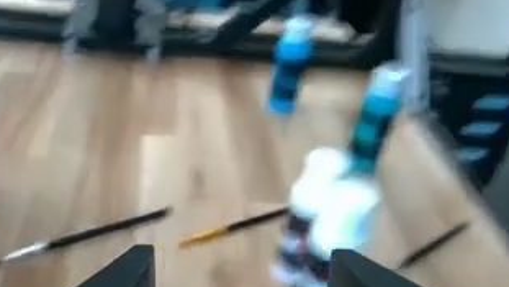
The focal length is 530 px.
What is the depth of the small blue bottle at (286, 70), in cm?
56.8
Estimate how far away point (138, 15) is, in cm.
68.6
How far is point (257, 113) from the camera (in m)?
0.60
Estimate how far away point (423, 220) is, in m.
0.47
